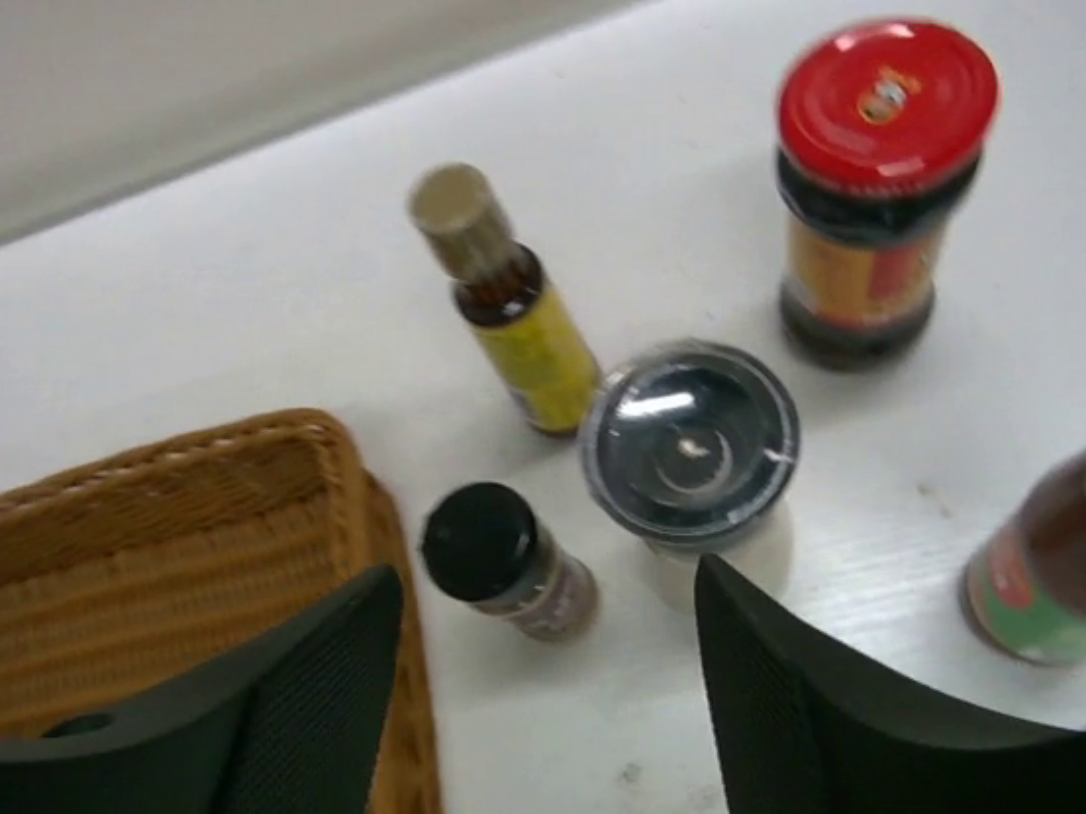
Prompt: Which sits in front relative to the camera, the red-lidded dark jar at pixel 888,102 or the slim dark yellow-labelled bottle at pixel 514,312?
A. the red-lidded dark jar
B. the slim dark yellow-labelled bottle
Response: A

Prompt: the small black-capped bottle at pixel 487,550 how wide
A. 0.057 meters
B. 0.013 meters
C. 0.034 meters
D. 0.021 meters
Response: C

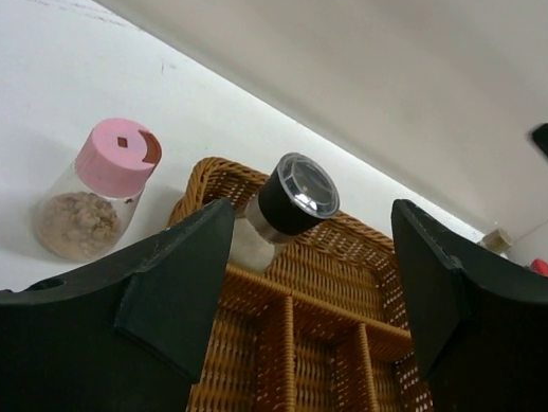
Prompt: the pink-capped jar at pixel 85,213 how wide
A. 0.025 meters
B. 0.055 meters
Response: B

